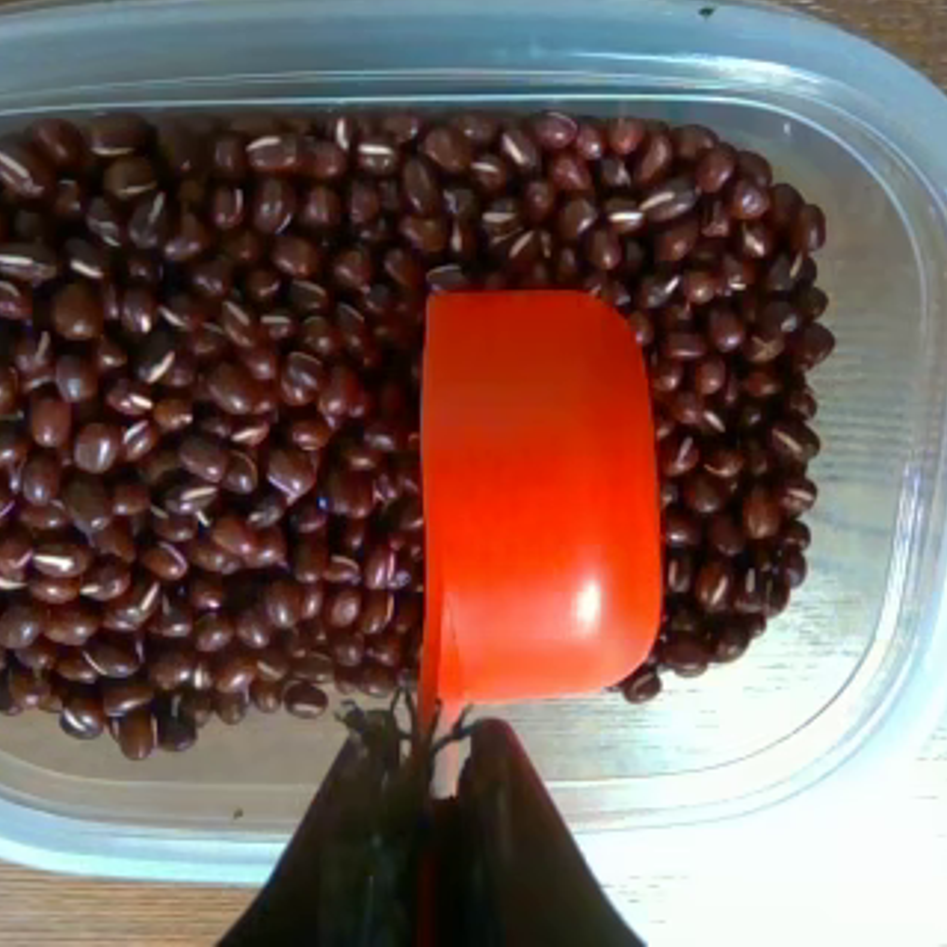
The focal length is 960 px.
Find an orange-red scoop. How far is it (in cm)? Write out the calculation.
Location: (543, 486)
Edge pixels: (538, 290), (544, 696)
Span in the image = sqrt((544 - 538)**2 + (696 - 290)**2) = 406 px
True span ~ 5.1 cm
Depth = focal length * true span / span in the image = 960 * 5.1 / 406 = 12.1 cm
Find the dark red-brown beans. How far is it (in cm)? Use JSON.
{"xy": [131, 445], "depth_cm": 13.3}
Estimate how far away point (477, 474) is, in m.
0.113
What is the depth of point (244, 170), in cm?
12.7
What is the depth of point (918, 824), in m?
0.227
